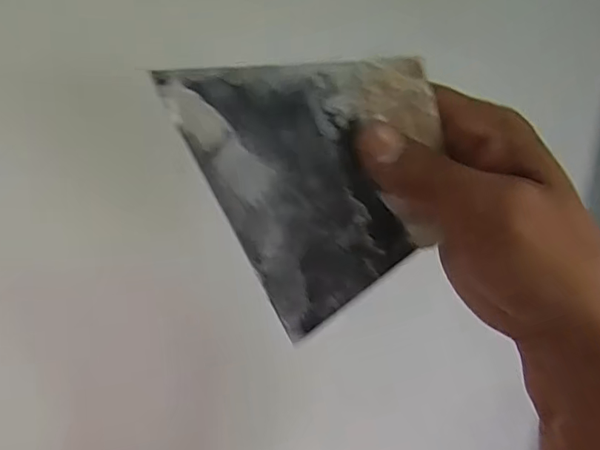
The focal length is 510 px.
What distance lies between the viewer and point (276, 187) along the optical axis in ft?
0.71

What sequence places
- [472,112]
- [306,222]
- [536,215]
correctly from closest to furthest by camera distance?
[536,215], [472,112], [306,222]

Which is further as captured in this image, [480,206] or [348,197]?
[348,197]

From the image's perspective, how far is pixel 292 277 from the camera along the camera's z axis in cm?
23.8

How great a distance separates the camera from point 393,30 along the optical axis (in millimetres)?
1542

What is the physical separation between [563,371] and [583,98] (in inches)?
44.32

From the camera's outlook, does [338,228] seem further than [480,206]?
Yes

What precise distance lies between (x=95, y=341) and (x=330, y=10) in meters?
1.28

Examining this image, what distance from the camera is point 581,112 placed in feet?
3.83

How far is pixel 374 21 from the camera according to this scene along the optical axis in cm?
164.4

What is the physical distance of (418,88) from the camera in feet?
0.67

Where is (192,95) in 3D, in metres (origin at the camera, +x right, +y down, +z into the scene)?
(-0.040, -0.049, 0.193)

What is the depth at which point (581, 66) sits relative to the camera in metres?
1.15

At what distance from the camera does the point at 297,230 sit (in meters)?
0.23

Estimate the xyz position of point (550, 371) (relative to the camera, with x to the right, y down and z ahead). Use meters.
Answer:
(0.114, 0.067, 0.234)

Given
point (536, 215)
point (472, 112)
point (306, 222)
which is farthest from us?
point (306, 222)

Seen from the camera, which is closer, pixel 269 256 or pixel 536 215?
pixel 536 215

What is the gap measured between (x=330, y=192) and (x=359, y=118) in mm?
34

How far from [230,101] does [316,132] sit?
36 millimetres

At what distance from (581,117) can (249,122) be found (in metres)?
1.19

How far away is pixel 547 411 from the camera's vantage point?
9.74 inches

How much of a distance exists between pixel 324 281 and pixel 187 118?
0.321ft

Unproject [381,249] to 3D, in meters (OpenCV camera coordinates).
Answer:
(0.038, 0.011, 0.237)
